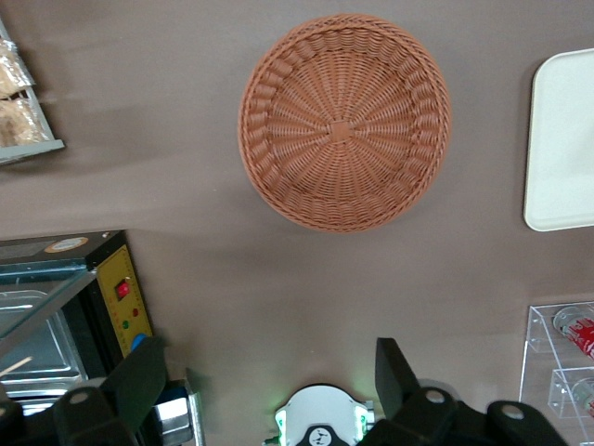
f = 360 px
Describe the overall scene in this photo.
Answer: A grey-brown surface is seen from above, with several items spread around its edges and open space in the middle. There is a round woven basket, a white tray, a black and yellow appliance, a clear rack holding cans, and some clear-wrapped packages on a shelf. Dark gripper fingers and a white rounded device show along the bottom.
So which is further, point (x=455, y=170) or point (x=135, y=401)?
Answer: point (x=455, y=170)
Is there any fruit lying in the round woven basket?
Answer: No, it is empty.
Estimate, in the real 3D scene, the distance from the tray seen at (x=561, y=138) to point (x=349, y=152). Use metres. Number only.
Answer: 0.323
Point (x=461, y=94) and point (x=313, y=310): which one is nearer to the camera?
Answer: point (x=461, y=94)
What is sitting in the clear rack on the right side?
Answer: Red and silver cans
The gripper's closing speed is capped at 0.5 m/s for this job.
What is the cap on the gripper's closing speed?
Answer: 0.5 m/s
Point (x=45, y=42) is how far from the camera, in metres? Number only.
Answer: 0.526
